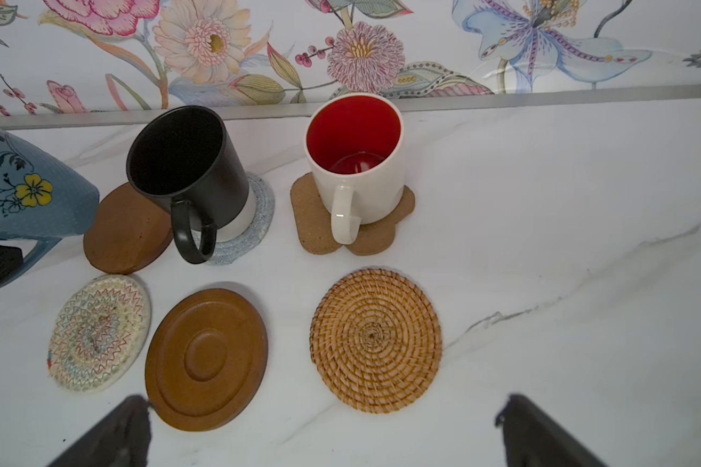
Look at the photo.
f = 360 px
Input: Which of the gripper's sides, right or left, faces the light blue flowered cup from the wrist camera's view?
Output: left
Input: Suppose the light blue flowered cup gets bumped leftward in the photo. Does that move it toward the centre?
Output: no
Input: Would the bare dark brown coaster at <126, 230> be left of centre in a horizontally flipped copy of this image?
Output: no
